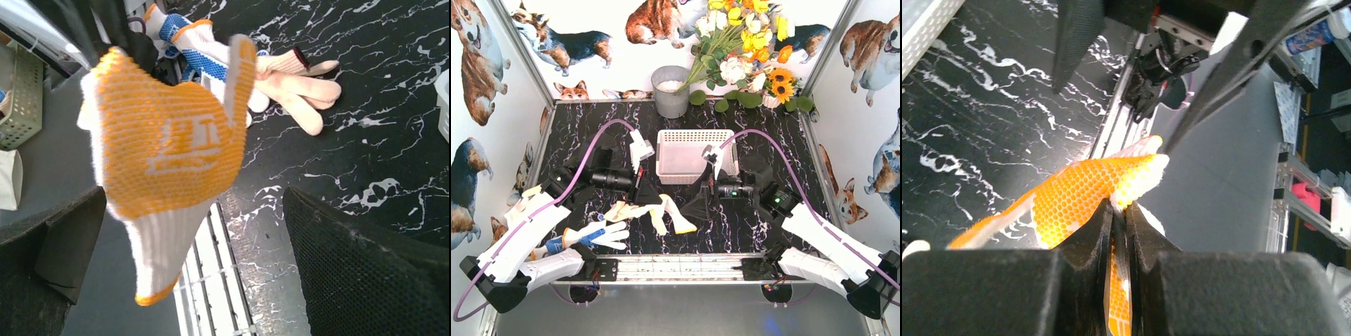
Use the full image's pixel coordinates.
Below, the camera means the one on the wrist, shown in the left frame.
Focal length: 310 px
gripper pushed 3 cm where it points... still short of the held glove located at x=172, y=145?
No.
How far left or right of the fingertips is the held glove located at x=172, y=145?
Left 1.1 cm.
